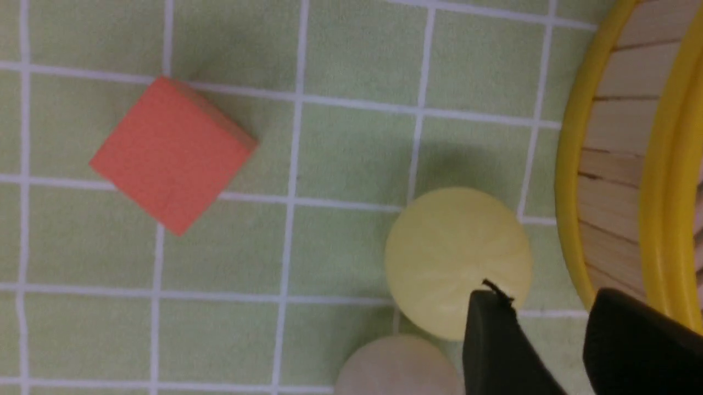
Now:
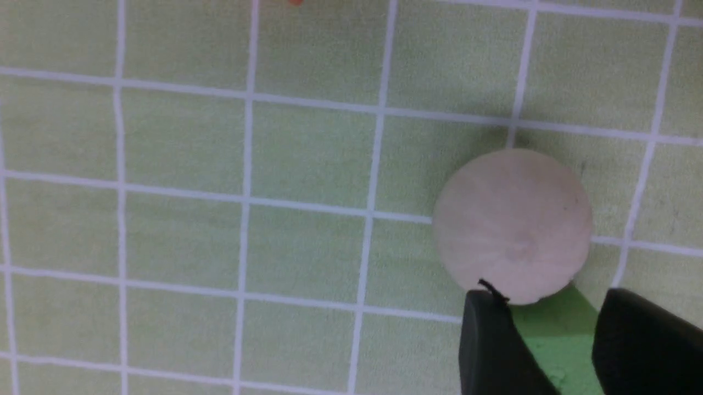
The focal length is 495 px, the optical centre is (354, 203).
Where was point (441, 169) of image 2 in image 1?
[339, 345]
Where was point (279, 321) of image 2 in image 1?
out of view
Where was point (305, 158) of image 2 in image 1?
[212, 344]
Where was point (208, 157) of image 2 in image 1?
[115, 350]
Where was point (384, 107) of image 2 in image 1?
[286, 296]
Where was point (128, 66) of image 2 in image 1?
[33, 272]
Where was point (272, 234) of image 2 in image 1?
out of view
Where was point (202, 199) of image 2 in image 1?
[110, 389]
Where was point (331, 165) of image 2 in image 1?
[237, 349]
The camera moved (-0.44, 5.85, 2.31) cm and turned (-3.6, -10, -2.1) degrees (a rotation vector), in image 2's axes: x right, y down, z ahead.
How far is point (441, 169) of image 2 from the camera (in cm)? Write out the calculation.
In image 1: (339, 345)
Lens distortion: small
Without the rotation = (339, 345) rotated by (3.6, 10, 2.1) degrees = (421, 314)
Shift in y = 314 − 169 = 145 px
Pixels from centre = 314 − 203 = 111 px
Depth = (focal length × move down − pixels from centre × move ahead) / shift = (495 × 5.85 − 111 × 2.31) / 145 = (2895.75 − 256.41) / 145 = 2639.34 / 145 = 18.2 cm
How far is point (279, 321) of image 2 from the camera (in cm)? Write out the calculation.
In image 1: out of view, so can't triangulate
Estimated depth ≈ 19.9 cm
